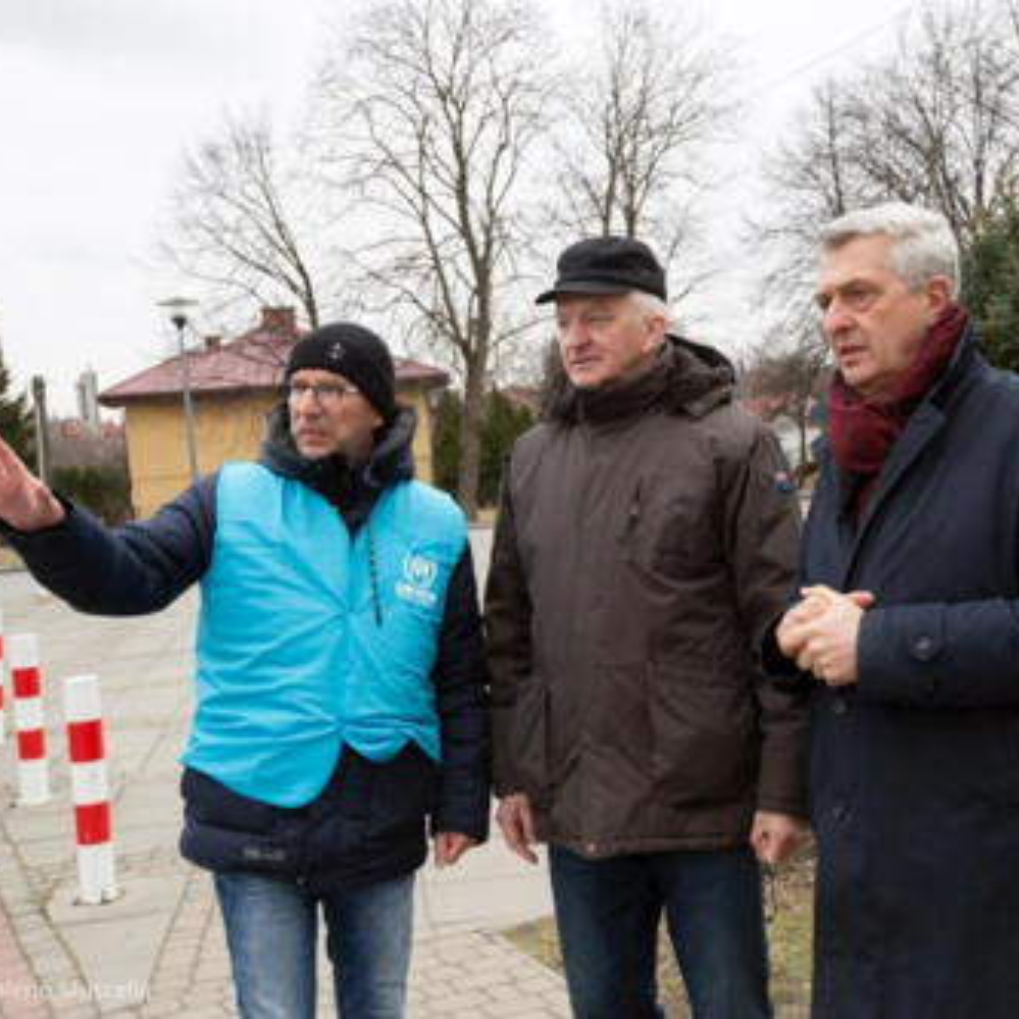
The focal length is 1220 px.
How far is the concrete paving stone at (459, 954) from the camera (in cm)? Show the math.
Edge pixels: (436, 956), (473, 951)
Actual size ~ 13.1 cm
Apparent size = sqrt((473 - 436)**2 + (956 - 951)**2) = 37 px
Distance from the camera = focal length * actual size / apparent size = 1220 * 13.1 / 37 = 431.9 cm
